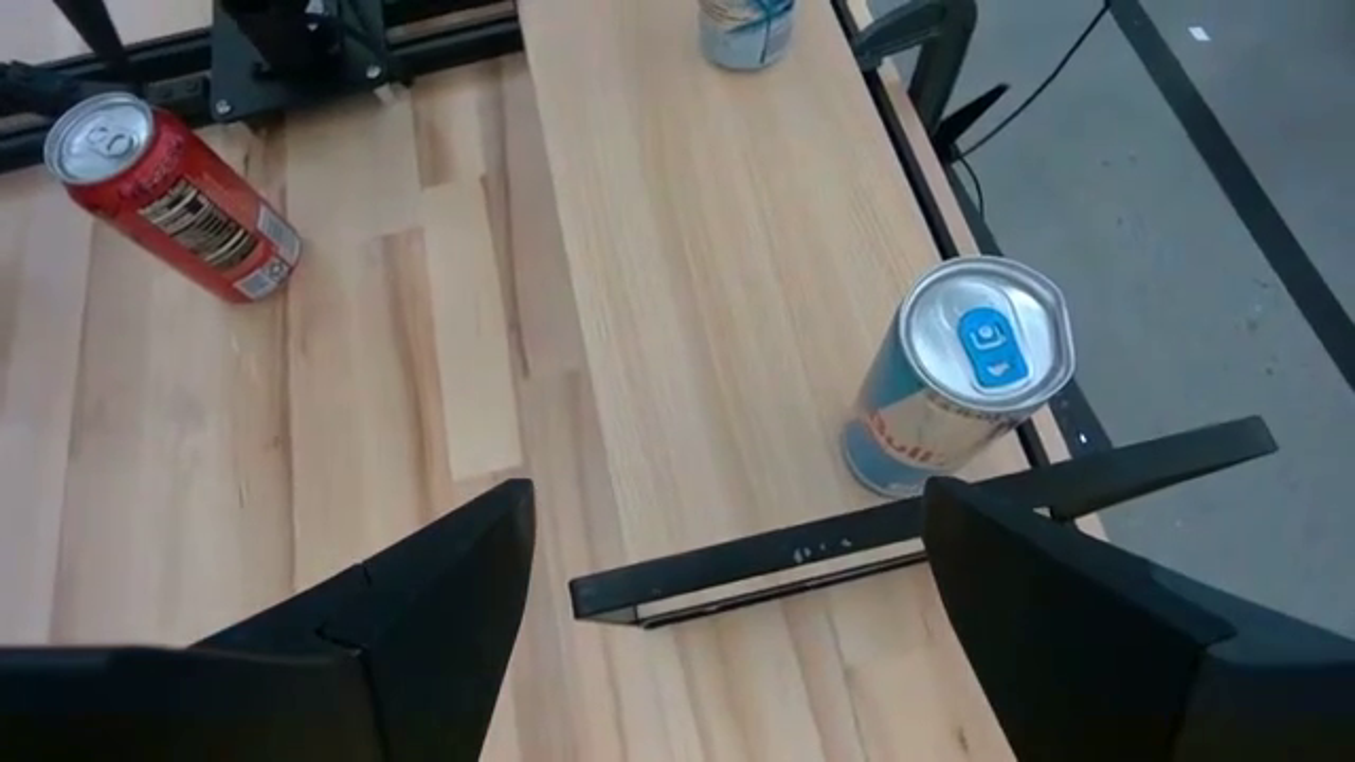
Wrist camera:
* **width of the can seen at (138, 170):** 61 mm
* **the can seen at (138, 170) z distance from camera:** 333 mm
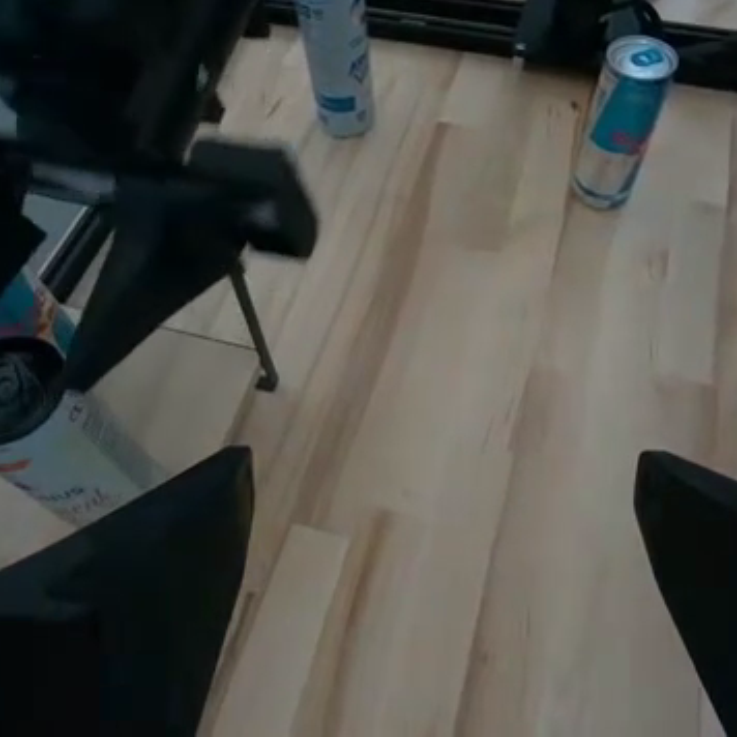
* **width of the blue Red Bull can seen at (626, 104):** 49 mm
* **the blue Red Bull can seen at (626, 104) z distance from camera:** 512 mm
